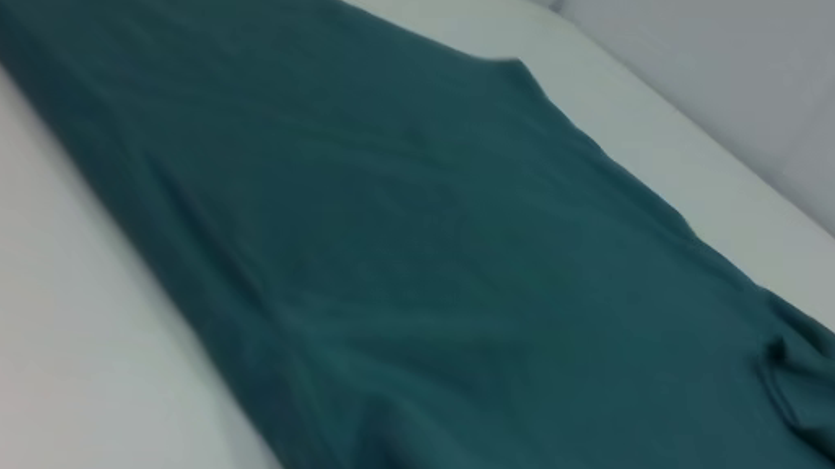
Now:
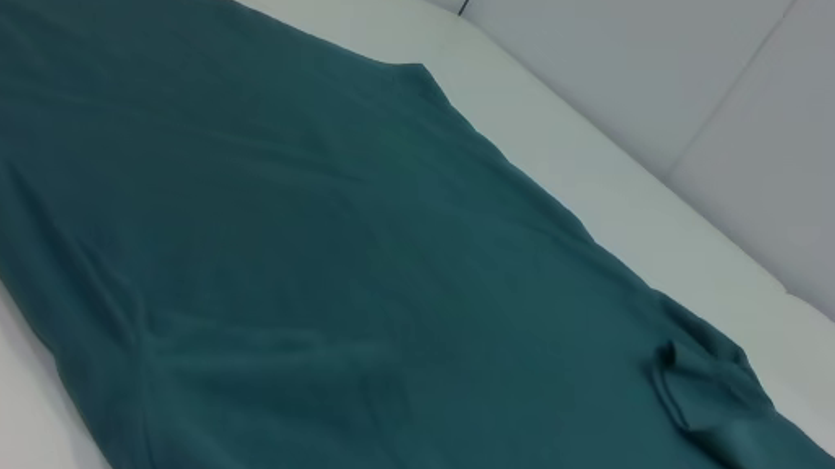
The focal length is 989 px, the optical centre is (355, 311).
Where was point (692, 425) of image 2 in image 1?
[803, 423]
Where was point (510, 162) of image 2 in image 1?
[609, 157]
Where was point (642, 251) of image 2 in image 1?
[744, 249]
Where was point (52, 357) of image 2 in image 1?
[197, 331]
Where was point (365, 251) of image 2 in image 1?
[475, 241]
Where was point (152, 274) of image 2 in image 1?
[281, 256]
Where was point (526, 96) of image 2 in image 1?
[622, 93]
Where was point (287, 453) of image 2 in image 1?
[415, 429]
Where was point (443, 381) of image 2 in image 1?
[557, 369]
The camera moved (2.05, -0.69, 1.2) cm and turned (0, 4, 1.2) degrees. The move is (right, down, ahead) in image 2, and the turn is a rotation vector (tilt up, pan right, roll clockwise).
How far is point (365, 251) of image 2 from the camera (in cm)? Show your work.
In image 1: (475, 241)
Lens distortion: small
Without the rotation = (475, 241) rotated by (0, -4, -1.2) degrees = (404, 240)
Disparity in x = 404 − 365 = 39 px
Pixels from centre = 404 − 355 = 49 px
Depth = (focal length × move right − pixels from centre × move ahead) / disparity = (989 × 2.05 − 49 × 1.2) / 39 = (2027.45 − 58.8) / 39 = 1968.65 / 39 = 50.5 cm
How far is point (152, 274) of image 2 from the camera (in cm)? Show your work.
In image 1: (281, 256)
Lens distortion: small
Without the rotation = (281, 256) rotated by (0, -4, -1.2) degrees = (210, 258)
Disparity in x = 210 − 152 = 58 px
Pixels from centre = 210 − 355 = -145 px
Depth = (focal length × move right − pixels from centre × move ahead) / disparity = (989 × 2.05 − (-145) × 1.2) / 58 = (2027.45 − (-174)) / 58 = 2201.45 / 58 = 38.0 cm
